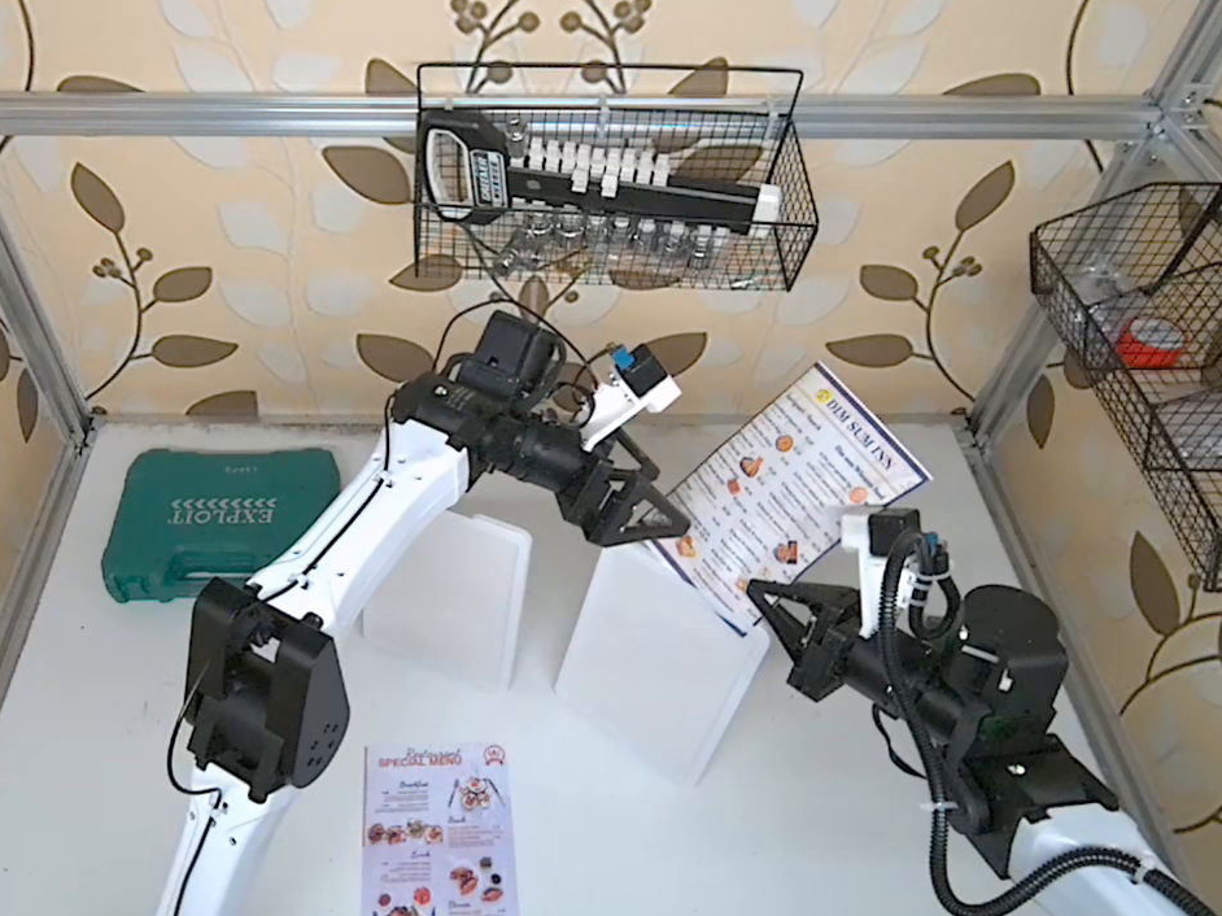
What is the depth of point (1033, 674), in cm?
58.5
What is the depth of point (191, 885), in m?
0.630
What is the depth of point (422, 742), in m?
0.942
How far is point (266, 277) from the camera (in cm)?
109.4
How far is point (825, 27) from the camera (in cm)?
88.0
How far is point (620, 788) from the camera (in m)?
0.921
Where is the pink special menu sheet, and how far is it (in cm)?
(440, 854), 88.1 cm
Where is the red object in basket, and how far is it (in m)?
(1135, 352), 0.825 m
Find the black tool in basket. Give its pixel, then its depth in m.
(475, 160), 0.851 m
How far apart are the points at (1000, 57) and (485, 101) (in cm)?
48.9
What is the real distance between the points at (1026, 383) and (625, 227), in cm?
62.2
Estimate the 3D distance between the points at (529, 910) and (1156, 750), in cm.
65.9
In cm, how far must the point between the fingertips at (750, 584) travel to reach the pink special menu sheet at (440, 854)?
37.6
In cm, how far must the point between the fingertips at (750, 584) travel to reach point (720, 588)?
2.6
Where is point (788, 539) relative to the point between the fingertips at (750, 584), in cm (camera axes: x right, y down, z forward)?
2.4, -3.7, -2.0
